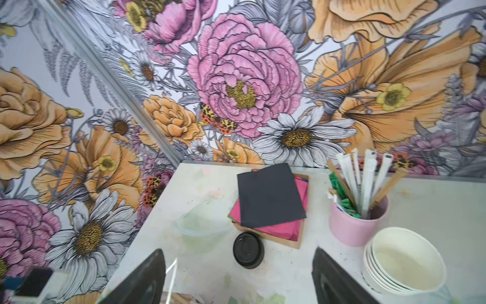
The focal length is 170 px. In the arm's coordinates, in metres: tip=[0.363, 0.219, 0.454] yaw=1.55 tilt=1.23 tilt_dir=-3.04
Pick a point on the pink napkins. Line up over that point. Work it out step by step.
Pink napkins: at (279, 228)
Going straight down, the gripper lands: below the picture
Error right in the picture ≈ -0.014 m
Error up in the picture ≈ 0.170 m
Picture right, in the arm's axes = (cos(yaw), sin(yaw)) = (cos(1.55), sin(1.55)) = (0.021, 1.000)
Picture up, in the arm's axes = (-sin(yaw), cos(yaw)) = (-1.000, 0.021)
Move = error right × picture right + error up × picture up = -0.014 × (0.021, 1.000) + 0.170 × (-1.000, 0.021) = (-0.170, -0.010) m
New position = tip + move = (0.363, 0.219) + (-0.170, -0.010) = (0.193, 0.209) m
Length of the move = √((-0.170)² + (-0.010)²) = 0.170 m
Lined up already (within 0.02 m)? 0.170 ≥ 0.02, so no
